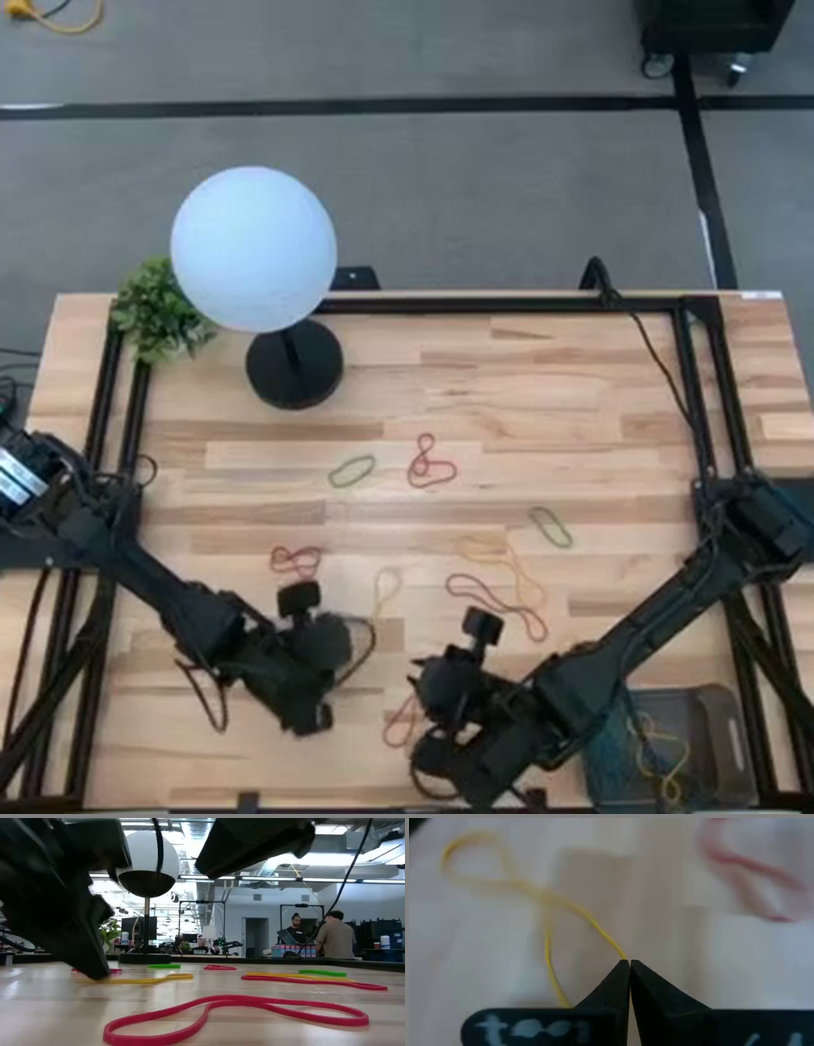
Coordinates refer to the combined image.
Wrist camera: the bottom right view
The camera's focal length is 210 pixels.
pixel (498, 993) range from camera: 11.1 centimeters.
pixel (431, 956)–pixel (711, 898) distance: 17.2 centimeters.
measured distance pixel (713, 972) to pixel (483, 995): 13.0 centimeters.
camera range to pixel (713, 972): 12.1 centimeters.
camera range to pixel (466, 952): 11.6 centimeters.
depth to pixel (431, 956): 11.4 centimeters.
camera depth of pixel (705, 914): 13.1 centimeters.
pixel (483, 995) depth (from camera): 11.0 centimeters.
